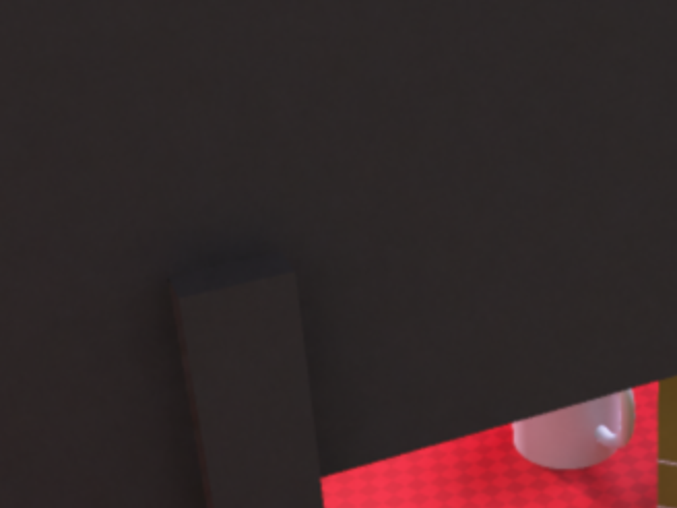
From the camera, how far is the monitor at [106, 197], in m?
I'd estimate 0.619 metres.

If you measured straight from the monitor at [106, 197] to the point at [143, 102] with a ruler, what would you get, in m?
My estimate is 0.047 metres.

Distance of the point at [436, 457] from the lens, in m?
It's about 0.971 metres away.

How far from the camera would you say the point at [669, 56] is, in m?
0.681 metres from the camera.

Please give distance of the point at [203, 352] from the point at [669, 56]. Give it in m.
About 0.283 metres.

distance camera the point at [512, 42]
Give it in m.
Roughly 0.651 metres from the viewpoint.

